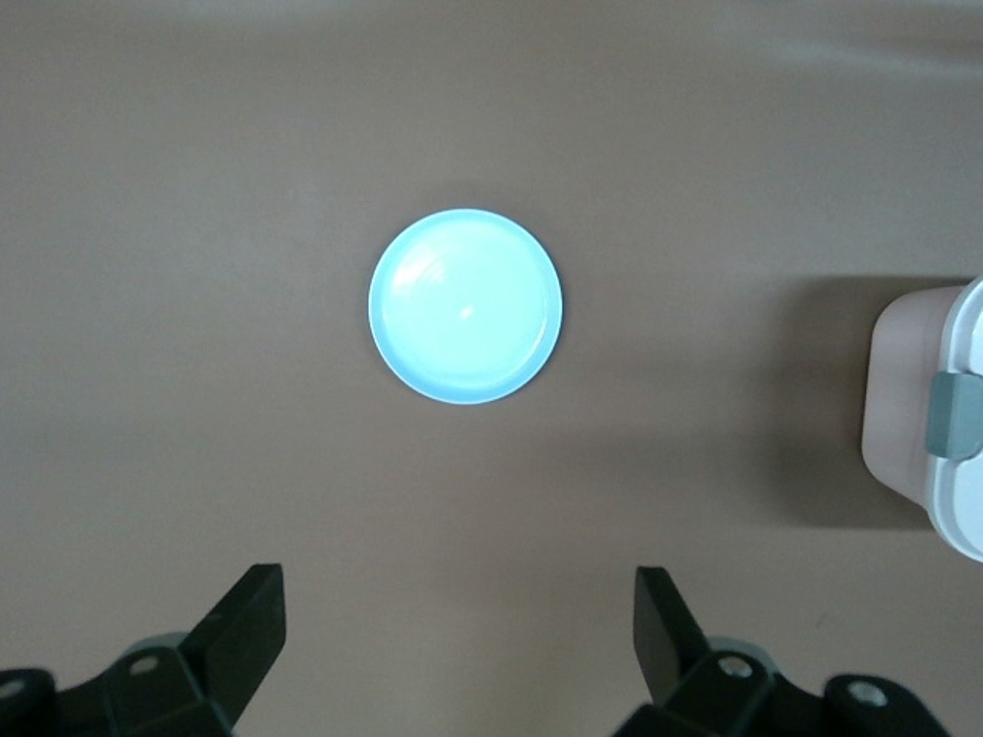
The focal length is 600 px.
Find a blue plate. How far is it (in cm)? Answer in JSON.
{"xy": [466, 307], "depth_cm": 58.3}
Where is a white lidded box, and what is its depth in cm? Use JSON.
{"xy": [937, 415], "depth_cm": 45.0}
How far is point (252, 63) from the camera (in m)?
0.561
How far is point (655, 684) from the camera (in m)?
0.131
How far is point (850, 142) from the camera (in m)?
0.567
